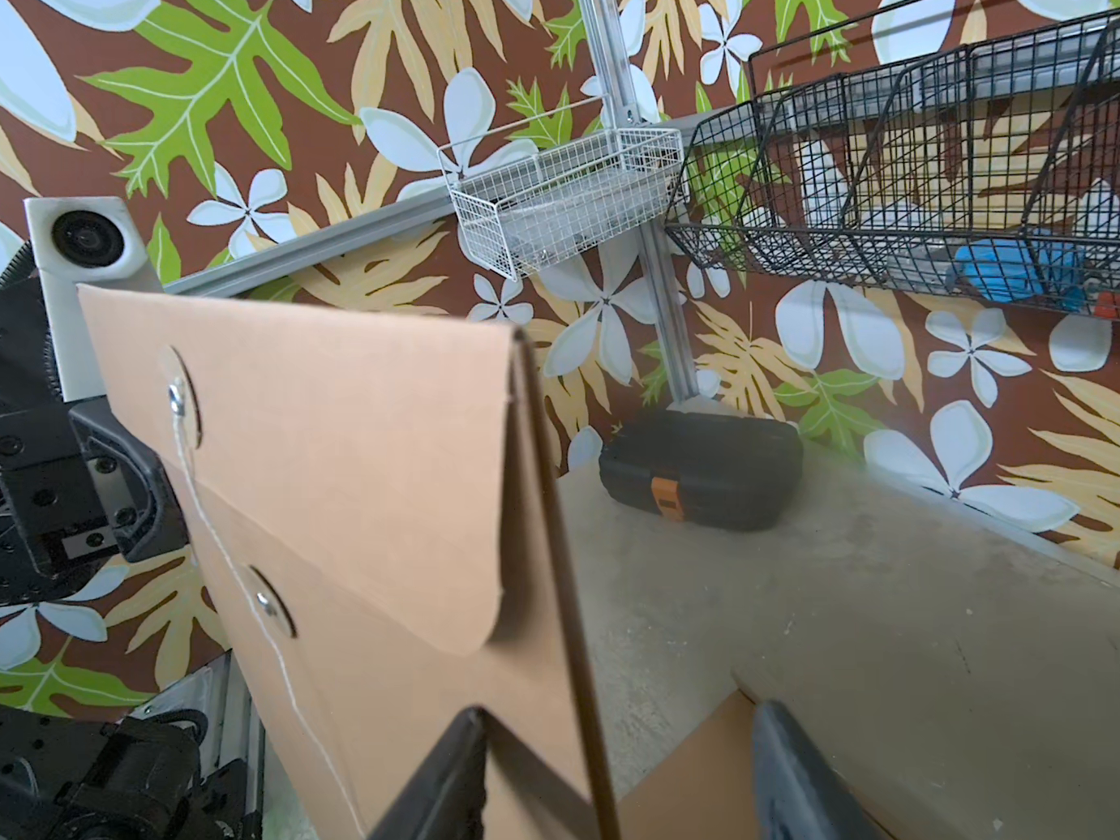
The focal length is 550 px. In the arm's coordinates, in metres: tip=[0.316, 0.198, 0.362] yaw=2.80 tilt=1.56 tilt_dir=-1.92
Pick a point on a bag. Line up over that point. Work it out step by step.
Bag: pixel (363, 486)
Going straight down, the gripper lands at: (621, 734)
Offset right in the image ≈ -0.033 m
Offset up in the image ≈ 0.016 m
Image right, in the arm's axes = (cos(yaw), sin(yaw)) = (cos(2.80), sin(2.80)) = (-0.942, 0.335)
Image up, in the arm's axes = (-sin(yaw), cos(yaw)) = (-0.335, -0.942)
Move = offset right × image right + offset up × image up = -0.033 × (-0.942, 0.335) + 0.016 × (-0.335, -0.942) = (0.026, -0.026) m
Goal = tip + move = (0.316, 0.198) + (0.026, -0.026) = (0.342, 0.172) m
Distance to move = √(0.026² + (-0.026)²) = 0.037 m
Lined up already (within 0.02 m)? 0.037 ≥ 0.02, so no
